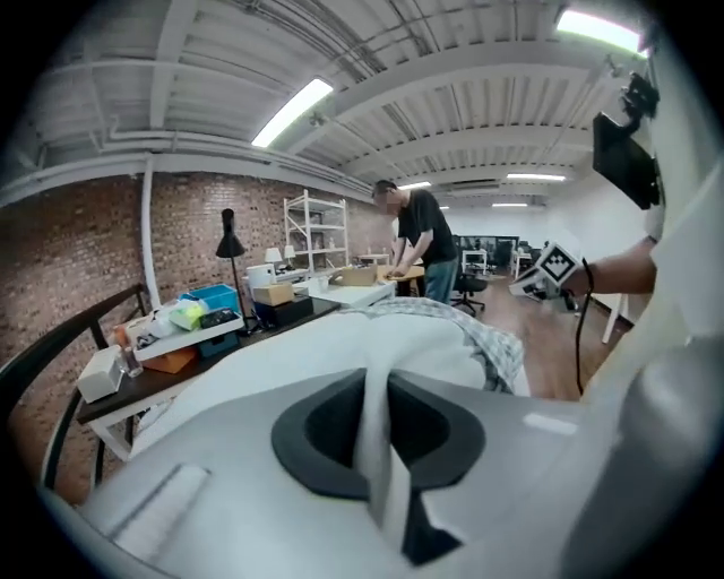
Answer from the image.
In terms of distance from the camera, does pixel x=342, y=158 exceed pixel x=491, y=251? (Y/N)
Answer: N
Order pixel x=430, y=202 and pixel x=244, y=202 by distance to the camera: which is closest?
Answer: Pretty sure it's pixel x=430, y=202.
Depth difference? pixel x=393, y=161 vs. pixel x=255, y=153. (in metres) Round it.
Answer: Pixel x=393, y=161 is 1.0 m farther back.
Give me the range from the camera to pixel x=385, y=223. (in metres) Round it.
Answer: Pixel x=385, y=223 sits about 5.7 m away.
